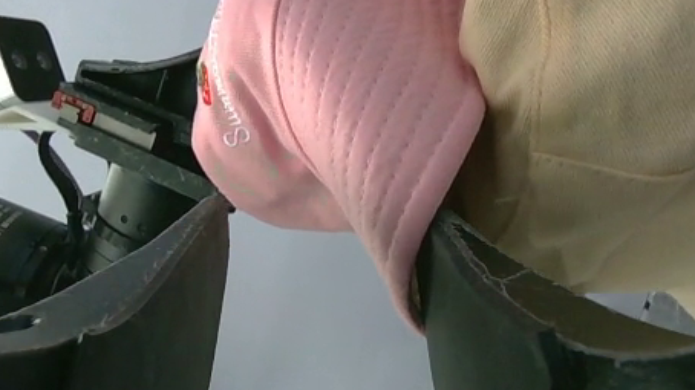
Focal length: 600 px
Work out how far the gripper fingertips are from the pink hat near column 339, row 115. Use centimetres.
2.8 cm
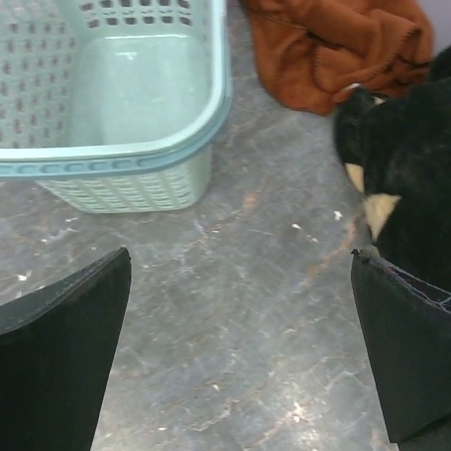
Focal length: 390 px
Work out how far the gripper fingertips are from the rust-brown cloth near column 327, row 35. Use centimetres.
38.4 cm
